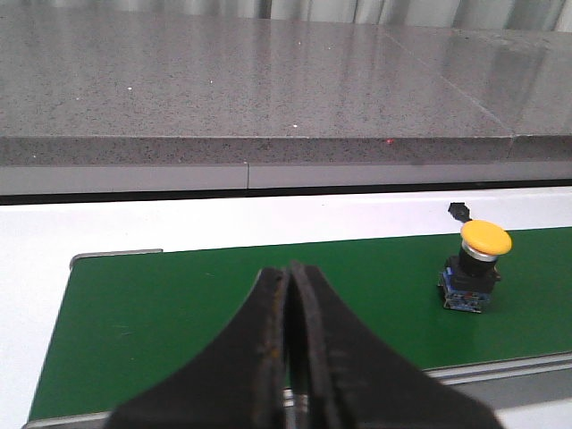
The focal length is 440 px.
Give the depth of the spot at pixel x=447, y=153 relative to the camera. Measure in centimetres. 62.0 centimetres
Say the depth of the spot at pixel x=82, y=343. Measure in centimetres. 32.4 centimetres
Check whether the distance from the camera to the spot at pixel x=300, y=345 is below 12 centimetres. yes
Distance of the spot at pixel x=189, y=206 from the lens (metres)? 0.588 metres
